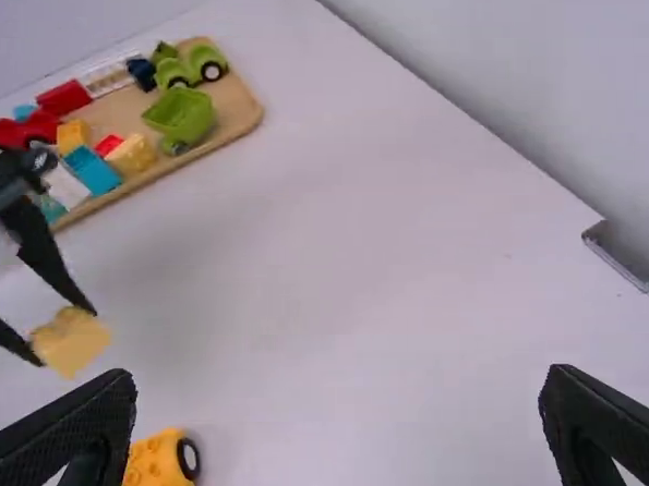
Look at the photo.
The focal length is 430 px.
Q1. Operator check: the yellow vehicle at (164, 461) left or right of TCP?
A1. left

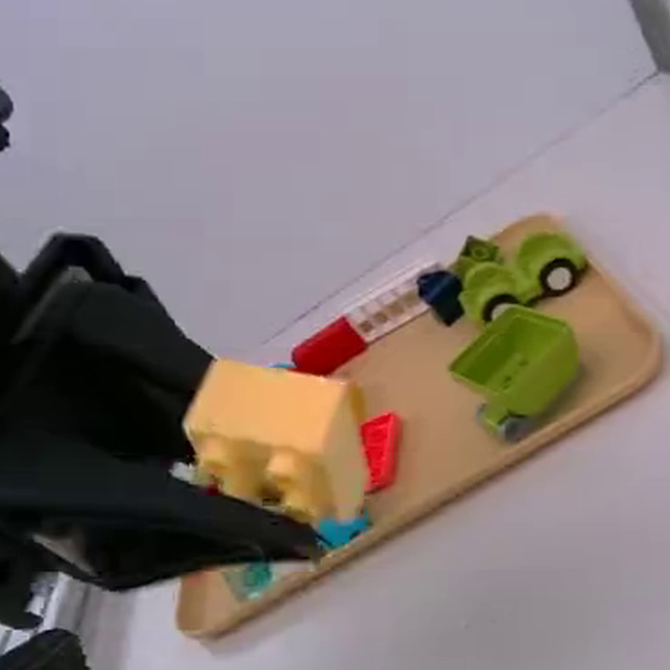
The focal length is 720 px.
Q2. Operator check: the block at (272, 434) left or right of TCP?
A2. left

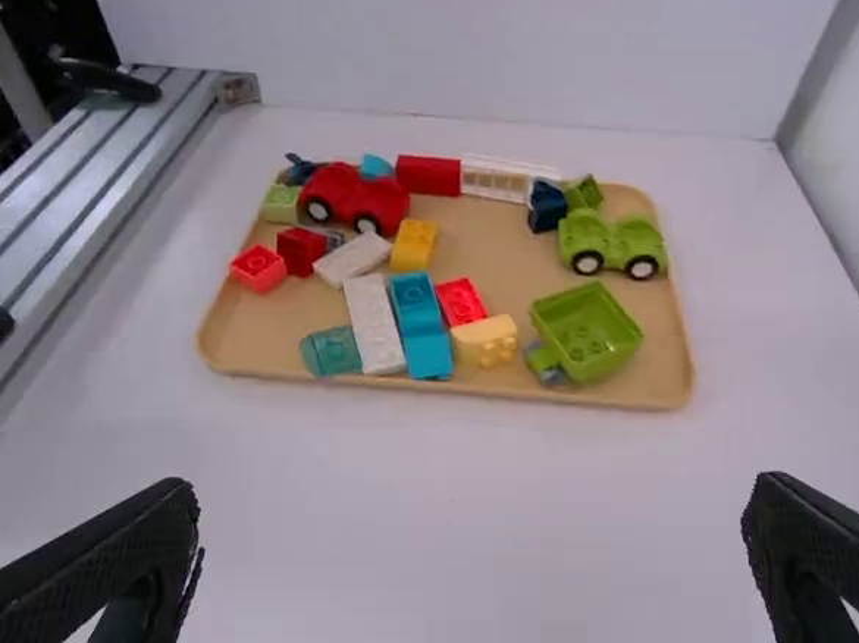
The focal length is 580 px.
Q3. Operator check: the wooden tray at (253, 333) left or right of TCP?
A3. left

